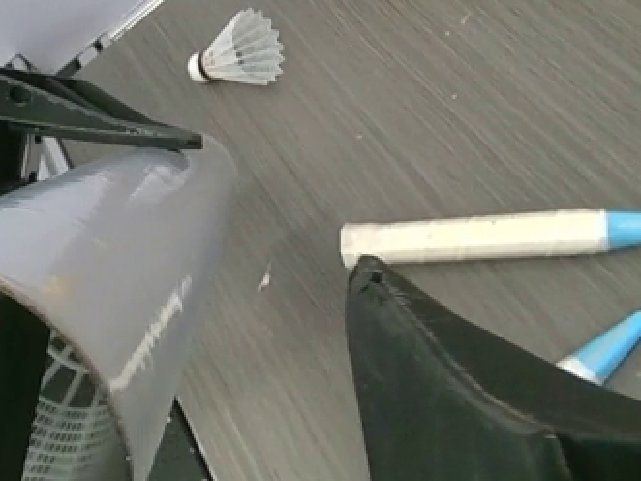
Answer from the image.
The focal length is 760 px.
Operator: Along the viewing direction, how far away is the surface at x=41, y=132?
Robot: 12.1 inches.
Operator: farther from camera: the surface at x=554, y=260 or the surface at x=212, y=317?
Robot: The surface at x=212, y=317.
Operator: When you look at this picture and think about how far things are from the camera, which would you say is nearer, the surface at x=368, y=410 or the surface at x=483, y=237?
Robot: The surface at x=368, y=410.
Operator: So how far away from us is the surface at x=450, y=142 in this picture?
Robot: 21.2 inches.
